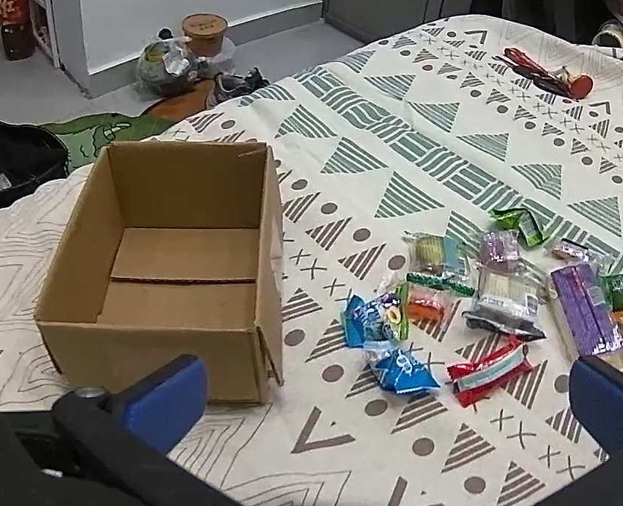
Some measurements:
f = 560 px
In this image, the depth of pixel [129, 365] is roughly 36.1 cm.
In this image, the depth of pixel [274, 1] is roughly 178.1 cm.
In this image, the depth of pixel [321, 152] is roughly 63.5 cm.
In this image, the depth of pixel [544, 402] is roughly 40.3 cm.
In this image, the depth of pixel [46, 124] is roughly 142.1 cm.
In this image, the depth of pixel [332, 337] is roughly 45.9 cm.
